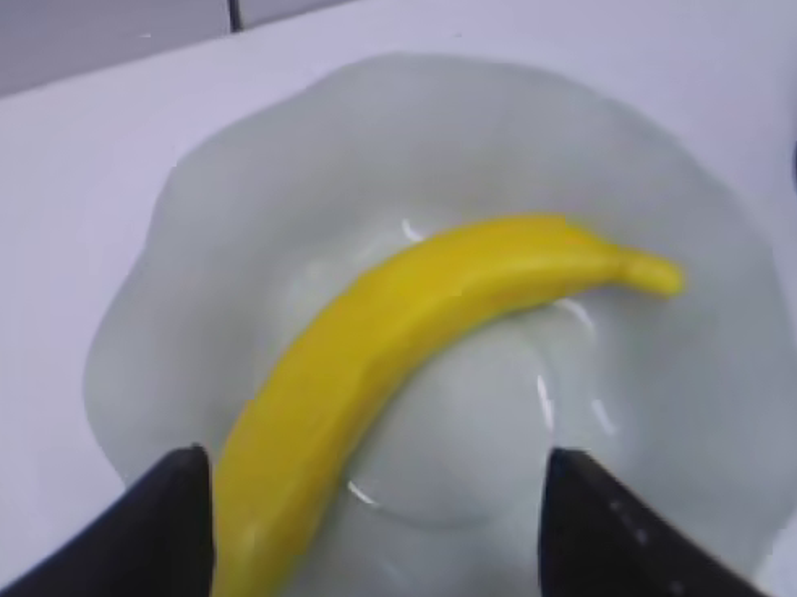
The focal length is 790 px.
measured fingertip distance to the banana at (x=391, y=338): 12.7 cm
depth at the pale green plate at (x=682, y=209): 26.6 cm
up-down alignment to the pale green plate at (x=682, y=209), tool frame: Up 0.3 cm
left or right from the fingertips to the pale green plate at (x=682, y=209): Right
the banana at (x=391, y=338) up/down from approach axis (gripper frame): Down 3.0 cm
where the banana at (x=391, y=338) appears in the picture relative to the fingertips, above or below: Above
